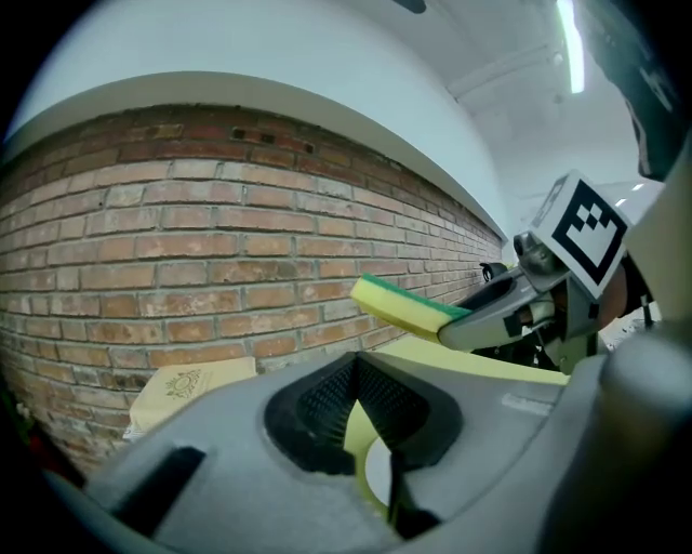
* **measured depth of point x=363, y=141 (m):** 0.426
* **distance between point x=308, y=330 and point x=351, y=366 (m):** 0.320
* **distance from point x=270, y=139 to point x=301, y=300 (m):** 0.427
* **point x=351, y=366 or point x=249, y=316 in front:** point x=351, y=366
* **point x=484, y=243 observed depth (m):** 1.312
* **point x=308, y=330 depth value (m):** 0.389
